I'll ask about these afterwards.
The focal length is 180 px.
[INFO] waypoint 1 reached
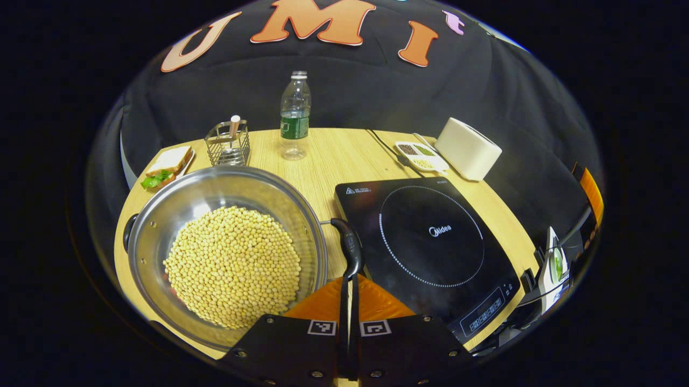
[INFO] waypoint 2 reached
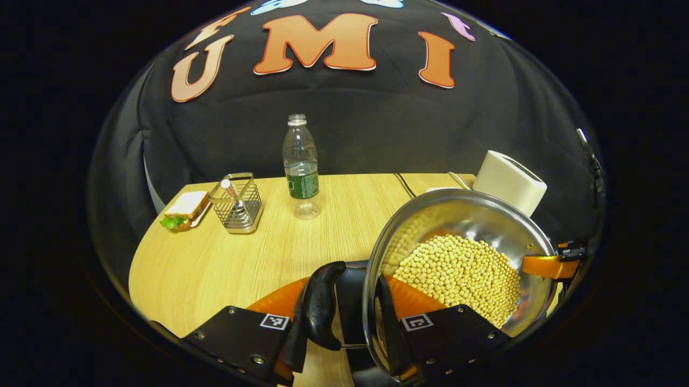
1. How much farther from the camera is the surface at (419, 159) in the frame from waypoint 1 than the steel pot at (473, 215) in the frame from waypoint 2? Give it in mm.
239 mm
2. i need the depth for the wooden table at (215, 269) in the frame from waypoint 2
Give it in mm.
222 mm
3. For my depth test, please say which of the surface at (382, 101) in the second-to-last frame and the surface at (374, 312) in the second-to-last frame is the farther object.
the surface at (382, 101) in the second-to-last frame
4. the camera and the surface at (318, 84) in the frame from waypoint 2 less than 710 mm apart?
yes
